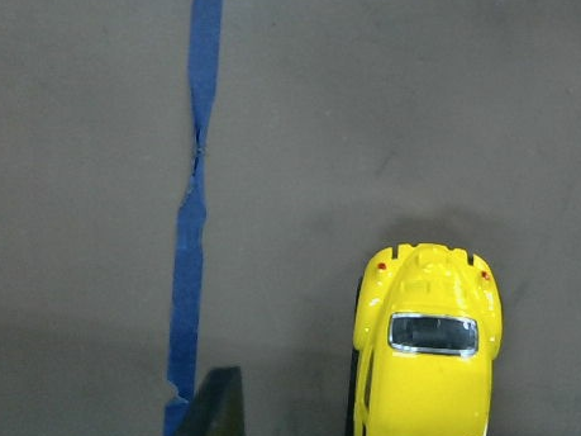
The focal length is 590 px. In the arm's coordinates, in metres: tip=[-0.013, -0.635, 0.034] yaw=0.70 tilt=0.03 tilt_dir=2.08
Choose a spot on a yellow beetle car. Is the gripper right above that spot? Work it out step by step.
Yellow beetle car: pixel (427, 335)
Where the gripper would land: (418, 376)
Error right in the image ≈ 0.003 m
Error up in the image ≈ 0.011 m
Image right, in the arm's axes = (cos(yaw), sin(yaw)) = (cos(0.70), sin(0.70)) = (0.765, 0.644)
Image up, in the arm's axes = (-sin(yaw), cos(yaw)) = (-0.644, 0.765)
Move = error right * image right + error up * image up = 0.003 * (0.765, 0.644) + 0.011 * (-0.644, 0.765) = (-0.005, 0.010) m
New position = tip + move = (-0.013, -0.635) + (-0.005, 0.010) = (-0.018, -0.625) m
Length of the move = sqrt((-0.005)^2 + 0.010^2) = 0.011 m
Lined up (within 0.02 m)? 0.011 < 0.02, so yes
